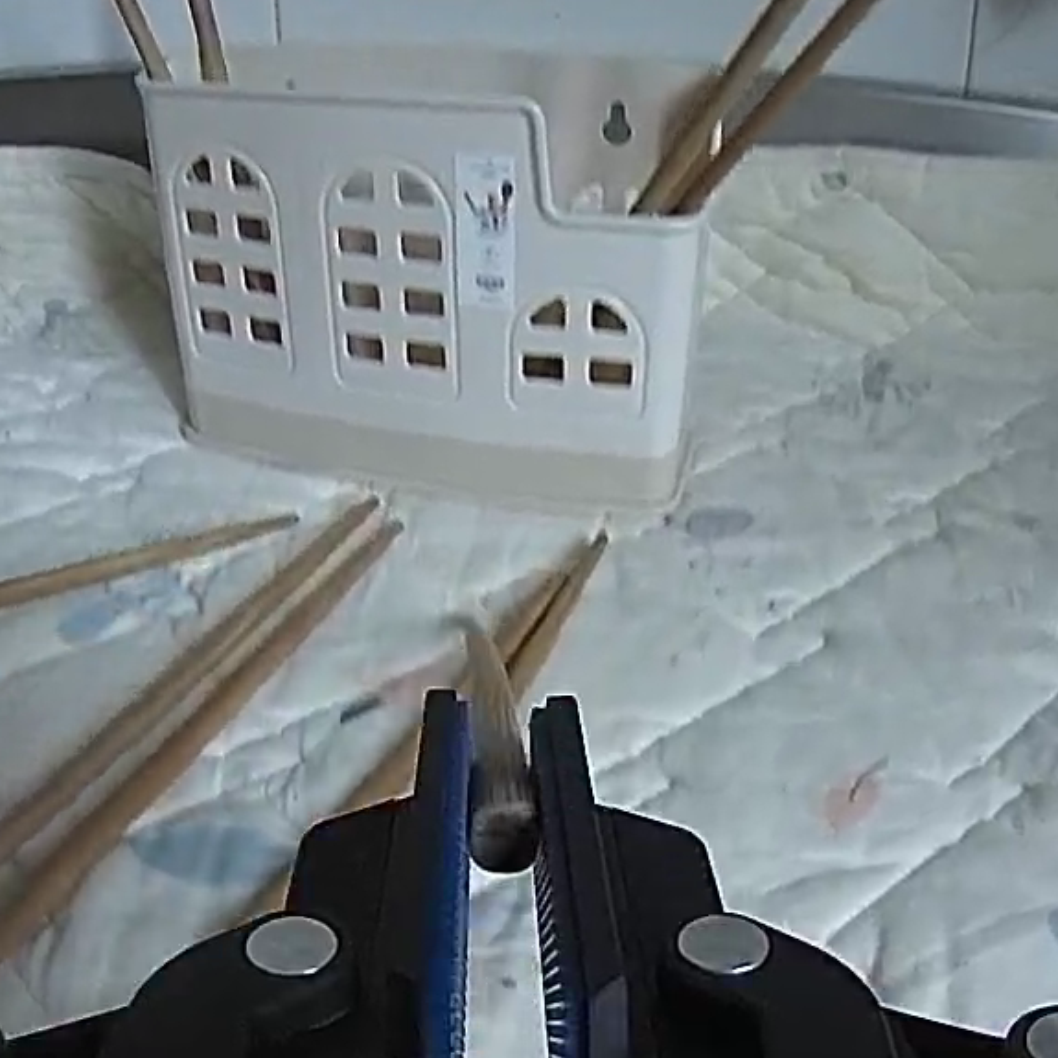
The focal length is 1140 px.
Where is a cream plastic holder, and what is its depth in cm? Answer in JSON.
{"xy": [420, 284], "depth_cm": 36.3}
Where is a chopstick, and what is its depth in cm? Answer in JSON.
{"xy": [687, 159], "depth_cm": 32.9}
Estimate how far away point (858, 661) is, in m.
0.318
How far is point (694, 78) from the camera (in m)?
0.362
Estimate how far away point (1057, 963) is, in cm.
22.0
